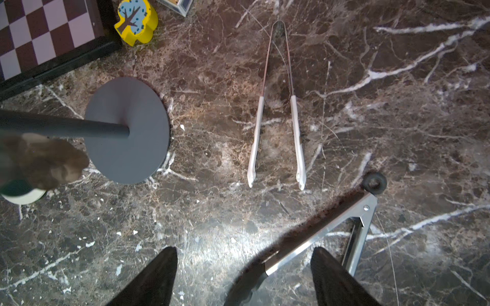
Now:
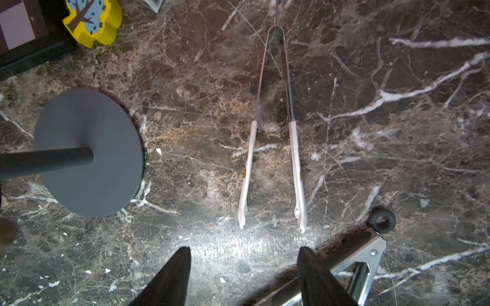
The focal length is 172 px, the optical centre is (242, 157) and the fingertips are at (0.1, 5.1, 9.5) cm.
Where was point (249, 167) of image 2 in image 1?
[257, 136]
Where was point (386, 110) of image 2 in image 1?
[374, 86]
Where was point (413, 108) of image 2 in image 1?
[397, 83]
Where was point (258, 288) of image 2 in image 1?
[264, 247]
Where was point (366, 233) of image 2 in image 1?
[360, 194]
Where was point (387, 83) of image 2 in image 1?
[373, 64]
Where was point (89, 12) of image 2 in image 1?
[134, 18]
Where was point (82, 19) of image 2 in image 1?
[129, 23]
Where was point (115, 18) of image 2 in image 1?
[153, 22]
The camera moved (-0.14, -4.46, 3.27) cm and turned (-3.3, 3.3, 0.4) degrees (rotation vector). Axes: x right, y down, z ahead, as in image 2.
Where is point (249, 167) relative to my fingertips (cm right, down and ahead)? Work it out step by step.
Match in image 1: (257, 136)
Lens distortion: small
Corrected for the turn = (257, 136) rotated by (3.3, -3.3, -0.4) degrees = (247, 126)
Shift in y = 126 - 167 = -41 px
Pixels from centre = 126 - 157 = -31 px
Depth = (focal length · move down - pixels from centre · move ahead) / shift = (172 · (-4.46) - (-31) · 3.27) / (-41) = (-767.12 - (-101.37)) / (-41) = -665.75 / (-41) = 16.2 cm
Right of the camera = (x - centre x) · depth / focal length = (249 - 242) · 16.2 / 172 = 0.7 cm
Down from the camera = (y - centre y) · depth / focal length = (167 - 157) · 16.2 / 172 = 0.9 cm
From the fingertips = (right, down, depth) - fingertips = (0.7, 0.9, 16.2) - (0.1, 5.1, 9.5) = (0.6, -4.2, 6.7) cm
Would closing now pinch that exact spot? no
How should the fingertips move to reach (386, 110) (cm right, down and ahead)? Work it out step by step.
Match in image 1: (374, 86)
Lens distortion: small, but non-square pixels can throw off triangulation
Depth ≈ 16.3 cm
Right of the camera ≈ 13.7 cm
Down from the camera ≈ -4.2 cm
From the fingertips = (right, down, depth) - fingertips = (13.7, -4.2, 16.3) - (0.1, 5.1, 9.5) = (13.6, -9.3, 6.8) cm
Would closing now pinch that exact spot? no
